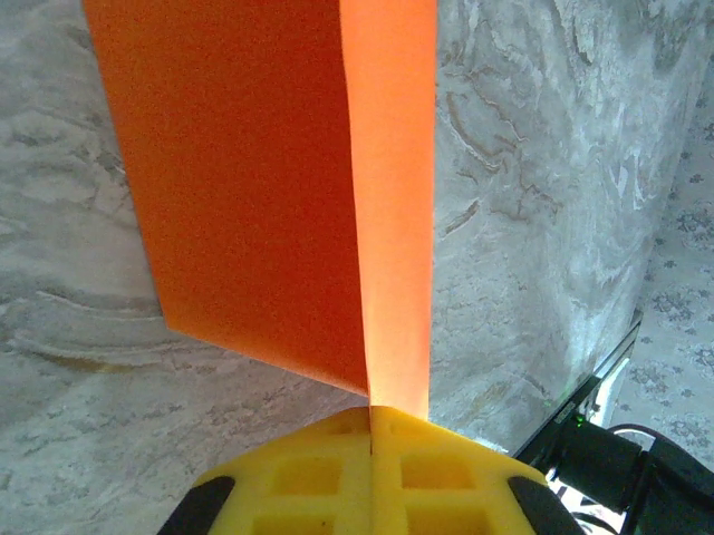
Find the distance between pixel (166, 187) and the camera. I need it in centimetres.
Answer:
That's 8 cm.
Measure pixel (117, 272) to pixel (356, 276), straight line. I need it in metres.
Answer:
It's about 0.05 m.
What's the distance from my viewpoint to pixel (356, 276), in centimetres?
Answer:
Close to 7 cm.
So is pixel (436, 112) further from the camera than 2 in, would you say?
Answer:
Yep
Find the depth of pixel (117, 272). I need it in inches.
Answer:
Roughly 3 in from the viewpoint.
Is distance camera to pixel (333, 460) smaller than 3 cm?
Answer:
Nope
